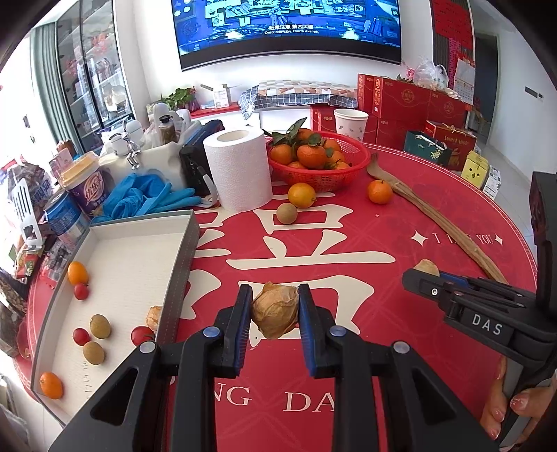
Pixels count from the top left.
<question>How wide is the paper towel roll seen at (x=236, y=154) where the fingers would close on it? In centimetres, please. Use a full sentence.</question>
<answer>The paper towel roll seen at (x=236, y=154) is roughly 7.4 centimetres across.</answer>
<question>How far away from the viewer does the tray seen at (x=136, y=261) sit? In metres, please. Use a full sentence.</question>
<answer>In camera coordinates, the tray seen at (x=136, y=261) has a depth of 0.243 metres.</answer>
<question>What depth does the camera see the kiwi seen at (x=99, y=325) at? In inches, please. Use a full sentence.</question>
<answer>In this image, the depth of the kiwi seen at (x=99, y=325) is roughly 6.0 inches.</answer>
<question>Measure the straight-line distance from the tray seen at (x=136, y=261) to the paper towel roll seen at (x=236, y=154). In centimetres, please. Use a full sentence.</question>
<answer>The Euclidean distance from the tray seen at (x=136, y=261) to the paper towel roll seen at (x=236, y=154) measures 19.1 centimetres.</answer>
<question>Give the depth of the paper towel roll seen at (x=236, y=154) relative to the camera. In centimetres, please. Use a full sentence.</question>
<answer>In this image, the depth of the paper towel roll seen at (x=236, y=154) is roughly 23.4 centimetres.</answer>
